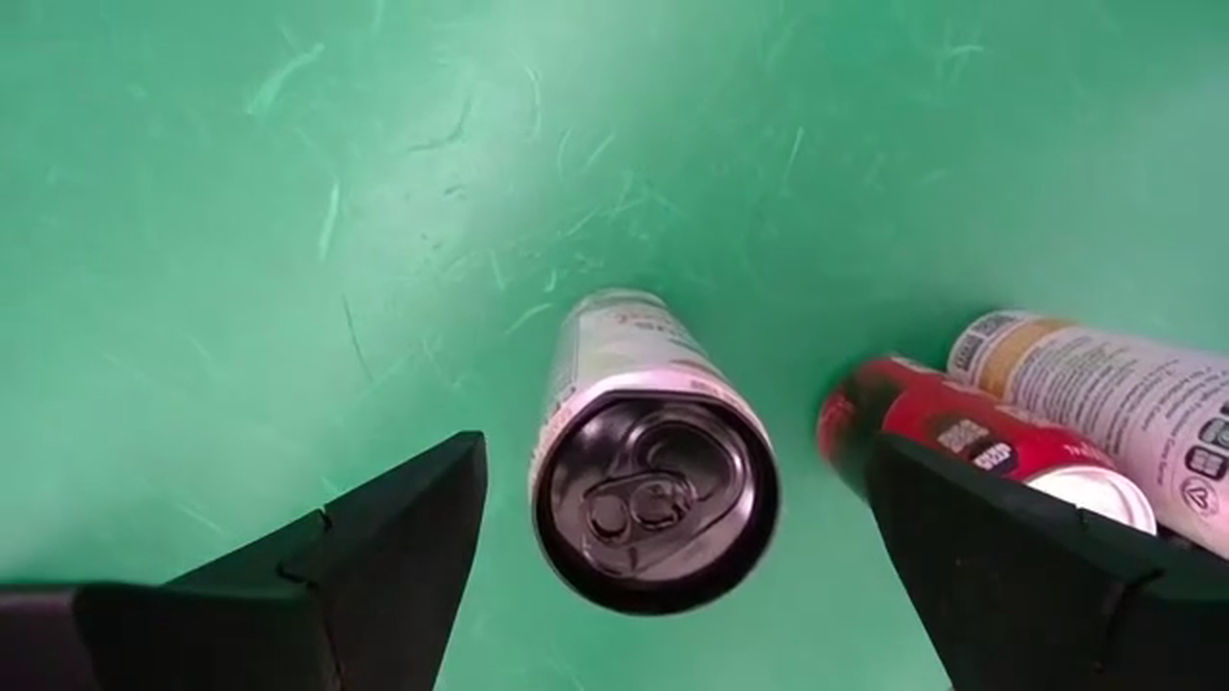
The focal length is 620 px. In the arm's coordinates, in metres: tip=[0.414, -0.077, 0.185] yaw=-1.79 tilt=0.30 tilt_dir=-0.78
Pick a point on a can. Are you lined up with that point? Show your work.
Can: at (655, 492)
Where the gripper would land: (644, 423)
Gap right in the picture ≈ 0.003 m
Gap up in the picture ≈ -0.016 m
Picture right, in the arm's axes = (cos(yaw), sin(yaw)) = (cos(-1.79), sin(-1.79)) = (-0.217, -0.976)
Picture up, in the arm's axes = (-sin(yaw), cos(yaw)) = (0.976, -0.217)
Move = gap right × picture right + gap up × picture up = 0.003 × (-0.217, -0.976) + (-0.016) × (0.976, -0.217) = (-0.016, 0.001) m
Target = tip + move = (0.414, -0.077) + (-0.016, 0.001) = (0.398, -0.076) m
Distance to move = √((-0.016)² + 0.001²) = 0.016 m
Lined up (within 0.02 m)? 0.016 < 0.02, so yes
